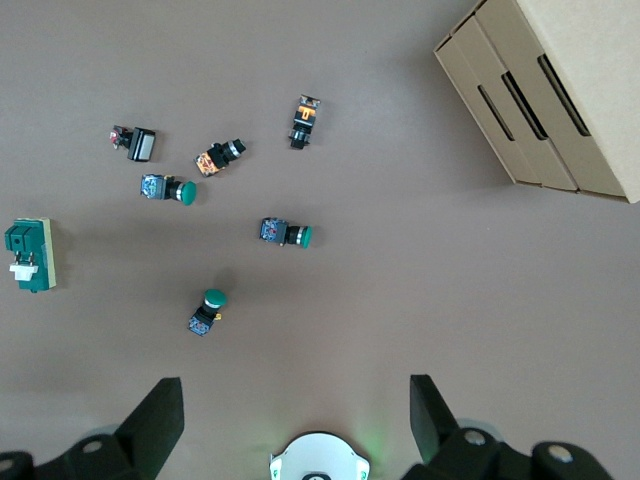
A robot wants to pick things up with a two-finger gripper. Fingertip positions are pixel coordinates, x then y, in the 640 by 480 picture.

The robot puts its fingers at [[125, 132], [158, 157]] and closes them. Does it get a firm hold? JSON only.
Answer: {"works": false, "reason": "finger_hits_object"}

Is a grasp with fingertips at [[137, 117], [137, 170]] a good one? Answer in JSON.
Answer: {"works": true}

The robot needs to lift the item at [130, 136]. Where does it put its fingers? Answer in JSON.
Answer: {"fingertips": [[128, 160], [139, 120]]}

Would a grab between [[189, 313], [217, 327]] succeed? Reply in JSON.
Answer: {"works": true}

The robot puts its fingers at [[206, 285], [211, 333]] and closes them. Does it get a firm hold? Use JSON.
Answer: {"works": true}

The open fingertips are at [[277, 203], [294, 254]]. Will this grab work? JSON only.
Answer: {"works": true}

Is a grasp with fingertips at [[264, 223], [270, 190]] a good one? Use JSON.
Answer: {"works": false, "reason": "finger_hits_object"}

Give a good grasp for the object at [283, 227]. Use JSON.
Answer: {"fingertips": [[283, 247], [290, 215]]}

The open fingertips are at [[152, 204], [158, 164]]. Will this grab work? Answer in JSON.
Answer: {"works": true}

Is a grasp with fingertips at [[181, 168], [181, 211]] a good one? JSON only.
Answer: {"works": true}

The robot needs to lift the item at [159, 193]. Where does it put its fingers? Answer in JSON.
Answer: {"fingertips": [[166, 206], [169, 167]]}

